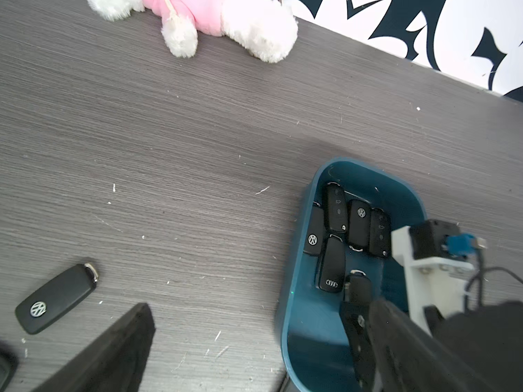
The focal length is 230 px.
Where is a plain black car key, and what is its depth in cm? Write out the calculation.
Location: (57, 297)
Edge pixels: (47, 282), (68, 311)
Apparent size = sqrt((68 - 47)^2 + (311 - 282)^2) = 36 px
Physical size ≈ 3.4 cm
Depth = focal length * physical size / apparent size = 230 * 3.4 / 36 = 21.7 cm
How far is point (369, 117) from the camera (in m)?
0.426
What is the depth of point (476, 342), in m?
0.102
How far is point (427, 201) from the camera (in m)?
0.403
